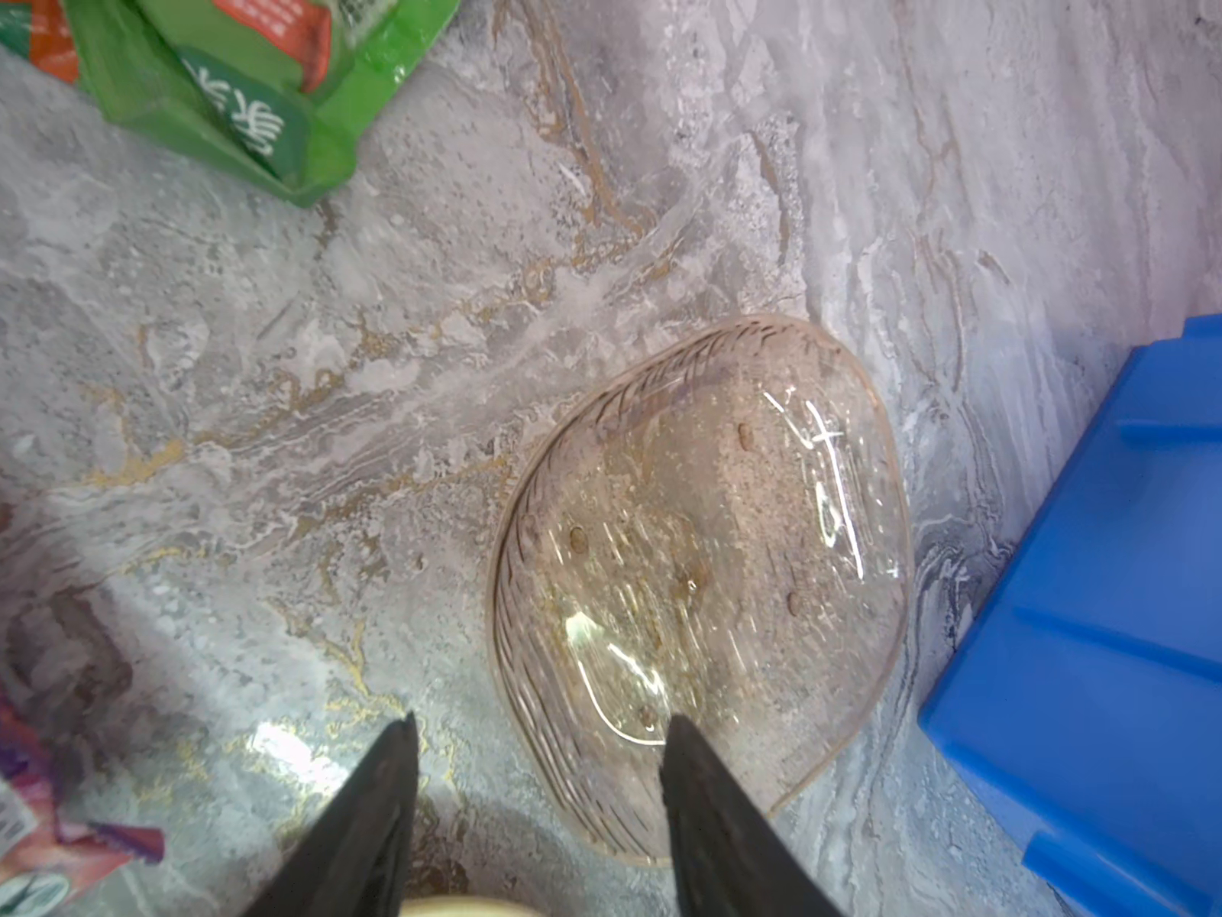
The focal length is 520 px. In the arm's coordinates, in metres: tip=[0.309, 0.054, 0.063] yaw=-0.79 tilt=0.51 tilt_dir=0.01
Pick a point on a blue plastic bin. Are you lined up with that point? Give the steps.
Blue plastic bin: at (1099, 714)
Where the gripper would land: (466, 627)
Offset right in the image ≈ 0.210 m
Offset up in the image ≈ -0.044 m
Image right, in the arm's axes = (cos(yaw), sin(yaw)) = (cos(-0.79), sin(-0.79)) = (0.704, -0.710)
Image up, in the arm's axes = (-sin(yaw), cos(yaw)) = (0.710, 0.704)
Move = offset right * image right + offset up * image up = 0.210 * (0.704, -0.710) + (-0.044) * (0.710, 0.704) = (0.117, -0.180) m
Target = tip + move = (0.309, 0.054) + (0.117, -0.180) = (0.426, -0.126) m
Length of the move = sqrt(0.117^2 + (-0.180)^2) = 0.215 m
Lined up (within 0.02 m)? 0.215 >= 0.02, so no
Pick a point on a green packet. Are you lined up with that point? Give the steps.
Green packet: at (259, 84)
Where the gripper would land: (466, 627)
Offset right in the image ≈ -0.042 m
Offset up in the image ≈ 0.112 m
Image right, in the arm's axes = (cos(yaw), sin(yaw)) = (cos(-0.79), sin(-0.79)) = (0.704, -0.710)
Image up, in the arm's axes = (-sin(yaw), cos(yaw)) = (0.710, 0.704)
Move = offset right * image right + offset up * image up = -0.042 * (0.704, -0.710) + 0.112 * (0.710, 0.704) = (0.050, 0.109) m
Target = tip + move = (0.309, 0.054) + (0.050, 0.109) = (0.359, 0.163) m
Length of the move = sqrt(0.050^2 + 0.109^2) = 0.120 m
Lined up (within 0.02 m)? 0.120 >= 0.02, so no
